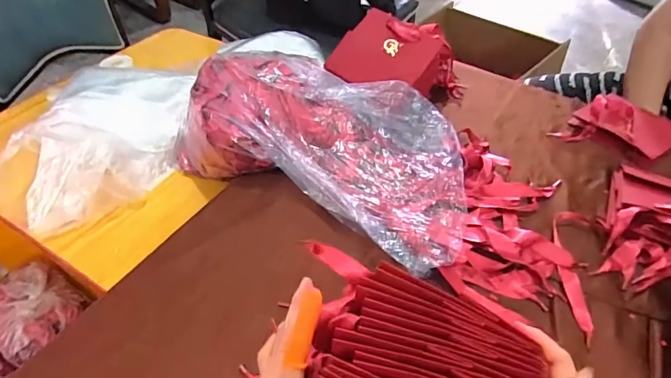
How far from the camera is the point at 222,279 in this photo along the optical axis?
519 mm

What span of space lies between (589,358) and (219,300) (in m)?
0.42

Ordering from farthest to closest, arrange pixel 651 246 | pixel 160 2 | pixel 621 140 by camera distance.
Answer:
1. pixel 160 2
2. pixel 621 140
3. pixel 651 246

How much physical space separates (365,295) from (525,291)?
0.26m

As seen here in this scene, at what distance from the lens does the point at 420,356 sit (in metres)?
0.32

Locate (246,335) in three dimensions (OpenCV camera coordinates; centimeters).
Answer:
(-10.2, 16.8, 48.7)

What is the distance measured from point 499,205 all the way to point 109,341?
0.52 m

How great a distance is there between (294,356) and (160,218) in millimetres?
434

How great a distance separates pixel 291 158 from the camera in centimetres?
57.7

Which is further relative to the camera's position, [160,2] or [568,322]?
[160,2]

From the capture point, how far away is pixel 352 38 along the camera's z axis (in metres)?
0.70

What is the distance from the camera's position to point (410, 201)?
549 millimetres

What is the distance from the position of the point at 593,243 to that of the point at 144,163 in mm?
676

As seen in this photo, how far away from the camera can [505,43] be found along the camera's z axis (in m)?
1.26

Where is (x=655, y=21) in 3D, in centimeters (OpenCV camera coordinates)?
(58.6, -30.6, 77.5)

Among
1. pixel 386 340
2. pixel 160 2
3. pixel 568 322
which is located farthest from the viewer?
pixel 160 2

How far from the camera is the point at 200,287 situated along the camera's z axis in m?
0.51

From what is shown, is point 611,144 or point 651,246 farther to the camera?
point 611,144

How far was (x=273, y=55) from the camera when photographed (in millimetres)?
719

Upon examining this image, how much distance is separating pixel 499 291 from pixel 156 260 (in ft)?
1.36

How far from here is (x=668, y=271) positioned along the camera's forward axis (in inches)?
20.26

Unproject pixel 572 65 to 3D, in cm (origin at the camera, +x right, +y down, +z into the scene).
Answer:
(119.5, -62.6, 213.5)

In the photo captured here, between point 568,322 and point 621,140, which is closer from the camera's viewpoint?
point 568,322
